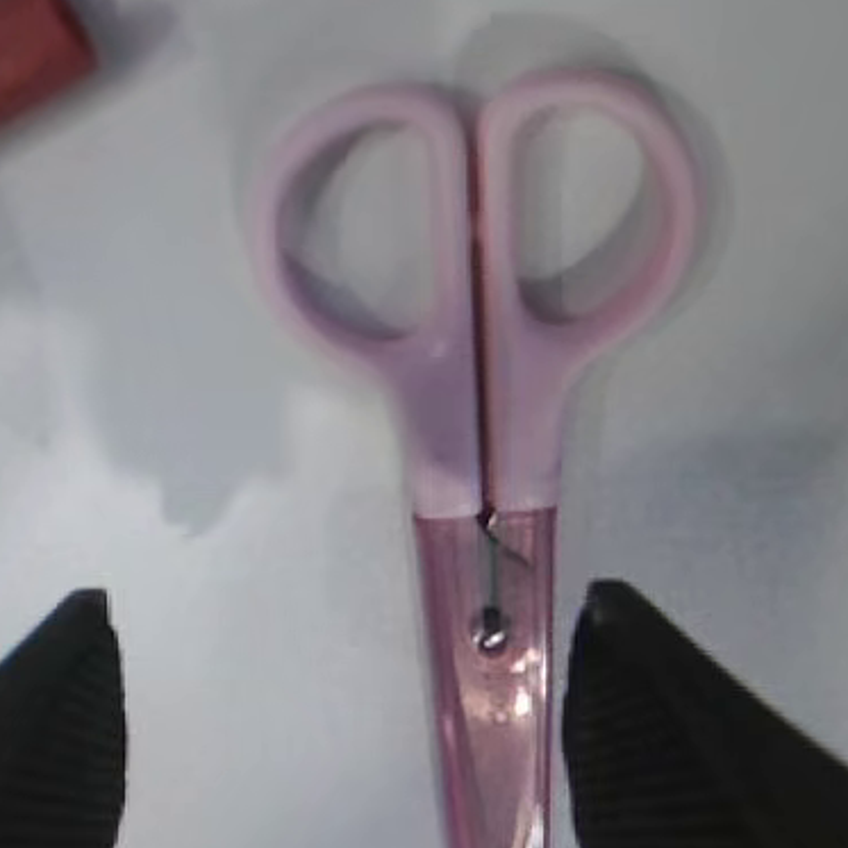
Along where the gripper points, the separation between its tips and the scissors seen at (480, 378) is 0.030 m.
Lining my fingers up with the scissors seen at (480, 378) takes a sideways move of 0.018 m right.
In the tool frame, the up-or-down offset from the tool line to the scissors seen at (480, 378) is 0.015 m up.
